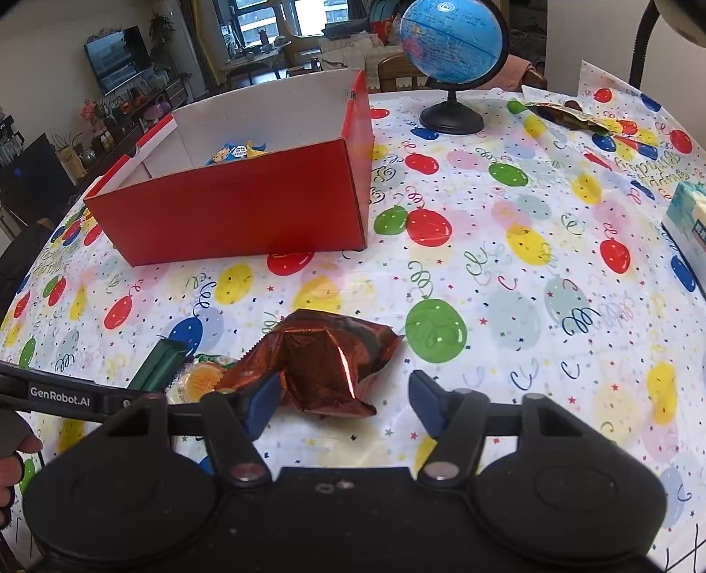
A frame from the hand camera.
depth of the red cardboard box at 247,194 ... 23.3cm
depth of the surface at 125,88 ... 247.4cm
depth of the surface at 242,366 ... 17.5cm
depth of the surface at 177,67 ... 316.0cm
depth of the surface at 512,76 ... 59.3cm
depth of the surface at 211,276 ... 29.2cm
